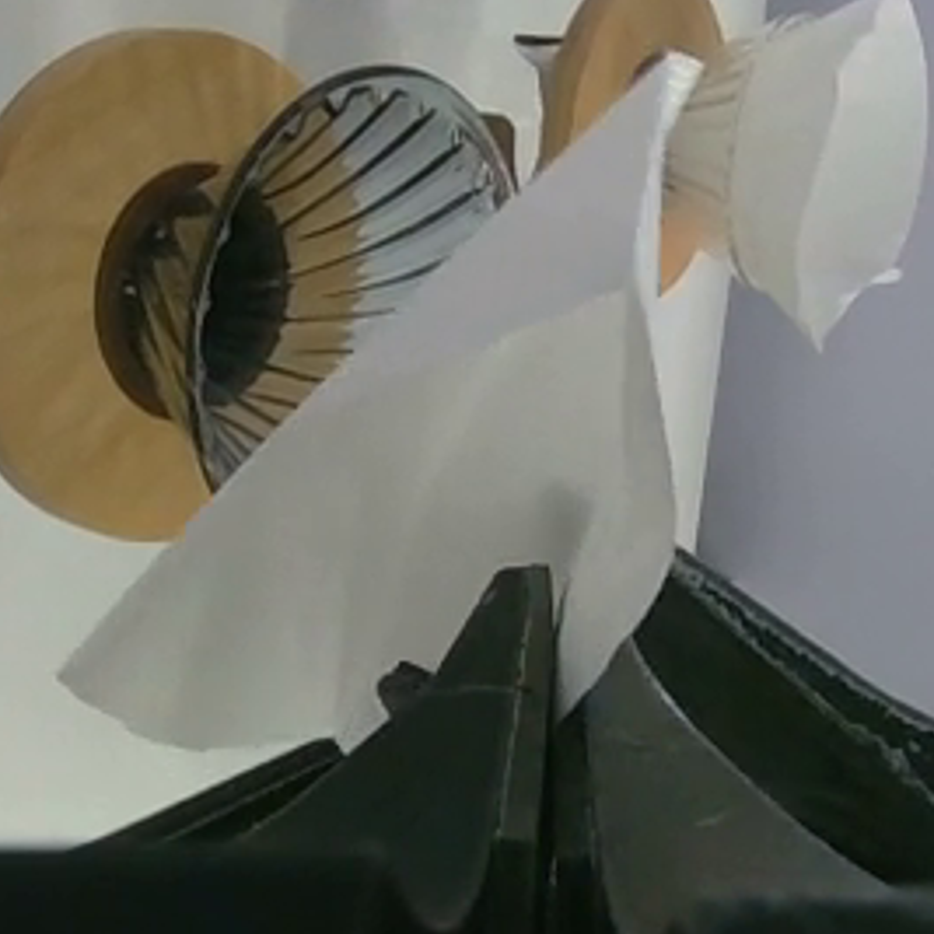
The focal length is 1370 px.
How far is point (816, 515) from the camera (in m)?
0.97
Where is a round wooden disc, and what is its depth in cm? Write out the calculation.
Location: (138, 106)
Edges: (43, 505), (155, 31)
Span in the image = √((155 - 43)² + (505 - 31)²) = 487 px
True span ≈ 10.6 cm
Distance = focal length × true span / span in the image = 1370 × 10.6 / 487 = 29.8 cm
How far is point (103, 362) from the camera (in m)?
0.30
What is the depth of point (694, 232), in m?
0.48
